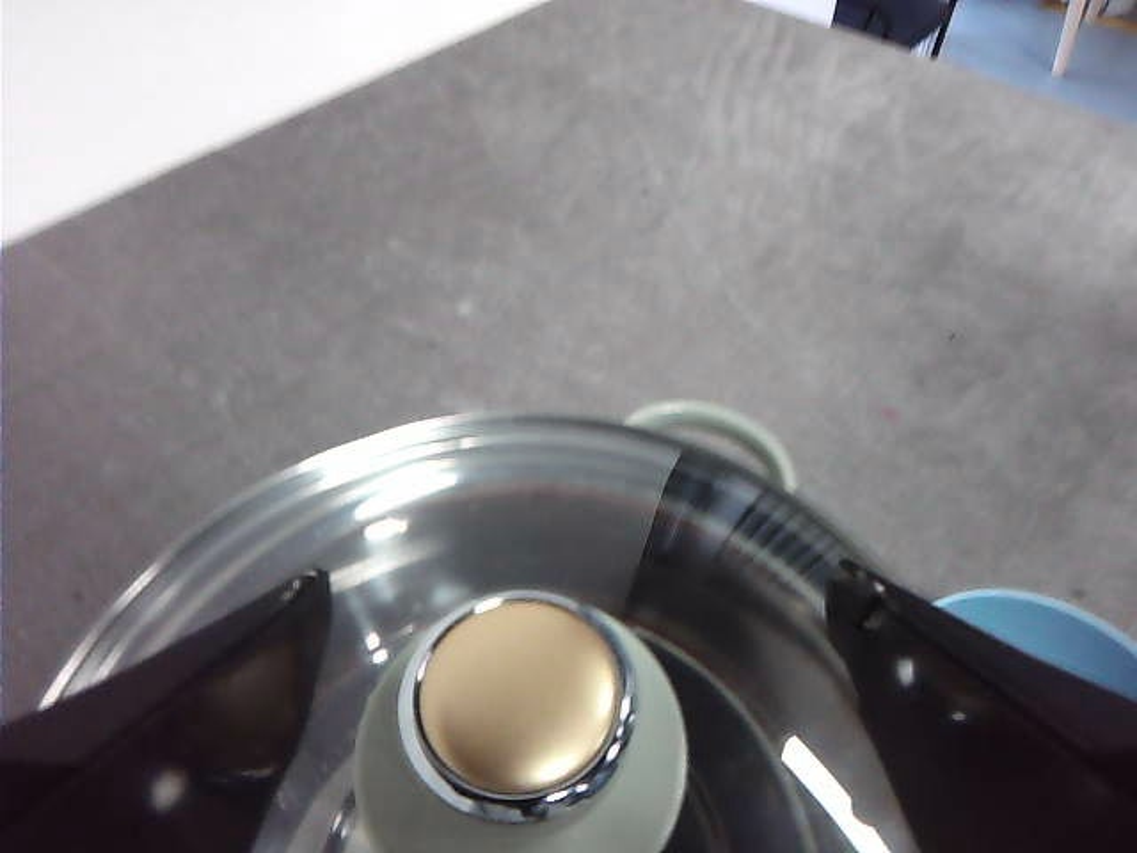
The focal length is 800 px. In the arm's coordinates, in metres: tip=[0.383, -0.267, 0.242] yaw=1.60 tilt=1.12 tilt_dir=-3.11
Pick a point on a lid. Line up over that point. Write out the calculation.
Lid: pixel (429, 516)
Where the gripper would land: (582, 684)
Gap right in the picture ≈ -0.049 m
Gap up in the picture ≈ 0.088 m
Picture right, in the arm's axes = (cos(yaw), sin(yaw)) = (cos(1.60), sin(1.60)) = (-0.029, 1.000)
Picture up, in the arm's axes = (-sin(yaw), cos(yaw)) = (-1.000, -0.029)
Move = gap right * picture right + gap up * picture up = -0.049 * (-0.029, 1.000) + 0.088 * (-1.000, -0.029) = (-0.087, -0.052) m
New position = tip + move = (0.383, -0.267) + (-0.087, -0.052) = (0.296, -0.319) m
Length of the move = sqrt((-0.087)^2 + (-0.052)^2) = 0.101 m
Lined up before moving (within 0.02 m)? 0.101 >= 0.02, so no
